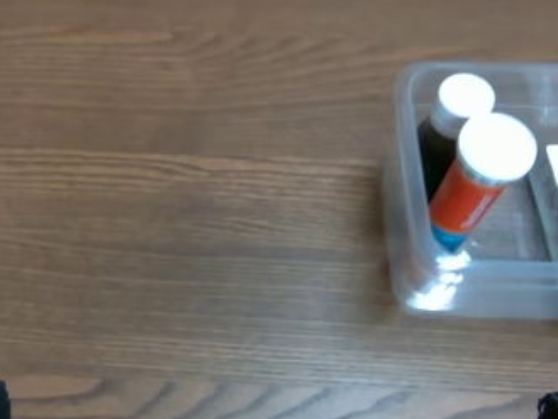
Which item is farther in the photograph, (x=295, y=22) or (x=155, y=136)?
(x=295, y=22)

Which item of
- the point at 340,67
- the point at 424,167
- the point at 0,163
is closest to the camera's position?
the point at 424,167

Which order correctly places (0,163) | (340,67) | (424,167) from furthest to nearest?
(340,67)
(0,163)
(424,167)

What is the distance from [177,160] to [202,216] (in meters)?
0.05

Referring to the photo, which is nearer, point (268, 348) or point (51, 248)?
point (268, 348)

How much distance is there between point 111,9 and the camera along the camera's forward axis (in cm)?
46.8

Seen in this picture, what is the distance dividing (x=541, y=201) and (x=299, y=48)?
0.722ft

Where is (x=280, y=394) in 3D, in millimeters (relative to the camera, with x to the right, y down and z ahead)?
(1, 109, 324)

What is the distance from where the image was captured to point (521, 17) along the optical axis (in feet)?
1.59

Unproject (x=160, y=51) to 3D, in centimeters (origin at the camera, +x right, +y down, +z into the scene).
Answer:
(-9.7, -12.8, 44.7)

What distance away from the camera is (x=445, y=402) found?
0.33 m

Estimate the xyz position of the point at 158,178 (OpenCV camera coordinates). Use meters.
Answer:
(-0.085, -0.022, 0.390)

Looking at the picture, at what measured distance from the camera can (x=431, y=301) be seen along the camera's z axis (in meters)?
0.32

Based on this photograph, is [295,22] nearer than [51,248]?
No

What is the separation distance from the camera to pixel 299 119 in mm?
420

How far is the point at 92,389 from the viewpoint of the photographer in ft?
1.05

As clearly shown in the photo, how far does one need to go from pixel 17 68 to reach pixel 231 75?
16.9 centimetres

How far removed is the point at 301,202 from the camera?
0.39 meters

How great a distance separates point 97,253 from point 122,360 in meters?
0.07

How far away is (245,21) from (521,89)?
0.24 metres

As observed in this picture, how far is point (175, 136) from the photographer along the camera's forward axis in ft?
1.33

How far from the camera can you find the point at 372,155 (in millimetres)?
408

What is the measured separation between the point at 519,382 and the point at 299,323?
0.14 m
